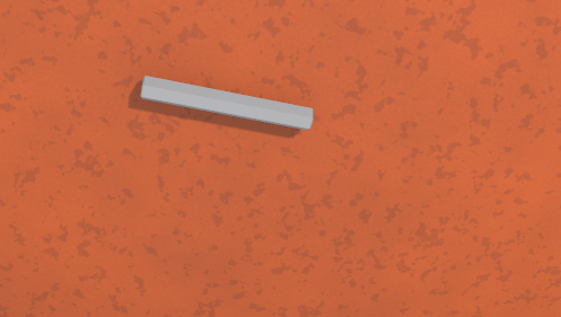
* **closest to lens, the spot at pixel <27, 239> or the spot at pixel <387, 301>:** the spot at pixel <27, 239>
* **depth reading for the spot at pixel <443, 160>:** 188 millimetres
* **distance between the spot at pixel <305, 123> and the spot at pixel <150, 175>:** 52 millimetres
